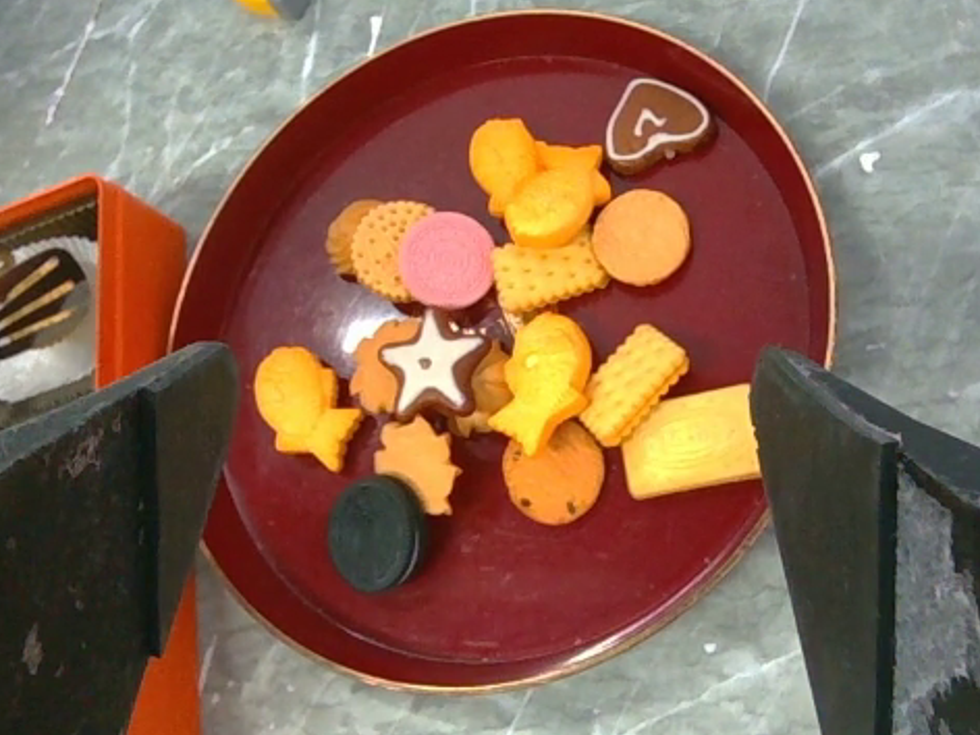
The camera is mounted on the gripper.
One person says the dark round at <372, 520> is left of the small yellow block at <690, 445> in the camera view; another says right. Which word did the correct person use: left or right?
A) right
B) left
B
Starting a slow downward pan at the top of the picture, which would a viewer see before the other: the dark round or the orange cookie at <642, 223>?
A) the orange cookie
B) the dark round
A
If the orange cookie were pushed farther away from the gripper in the camera view, which side of the gripper would it end up on, left or right?
A) right
B) left
A
Cropping away the upper part of the picture bit by bit, which of the orange cookie or the small yellow block at <690, 445> is the last to remain?
A) the orange cookie
B) the small yellow block
B
To hold on to the small yellow block at <690, 445> for as long as possible while panning, which way should the camera go, left or right?
A) left
B) right
B
Pushing the orange cookie in a straight line until it touches the dark round: which way does the orange cookie travel in the camera's view, right or left?
A) right
B) left
B
